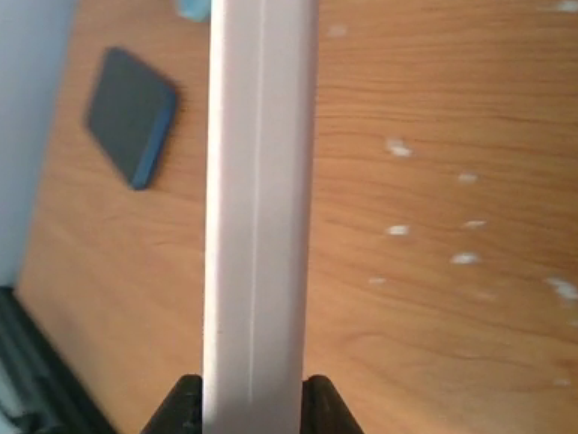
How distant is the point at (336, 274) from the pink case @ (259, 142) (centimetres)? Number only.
18.5
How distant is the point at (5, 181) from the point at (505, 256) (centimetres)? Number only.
59.2
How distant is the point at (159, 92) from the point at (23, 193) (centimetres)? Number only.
35.6
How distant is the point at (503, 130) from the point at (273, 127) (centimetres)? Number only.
14.9
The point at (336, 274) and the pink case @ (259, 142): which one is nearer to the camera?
pink case @ (259, 142)
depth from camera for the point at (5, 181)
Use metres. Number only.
0.634
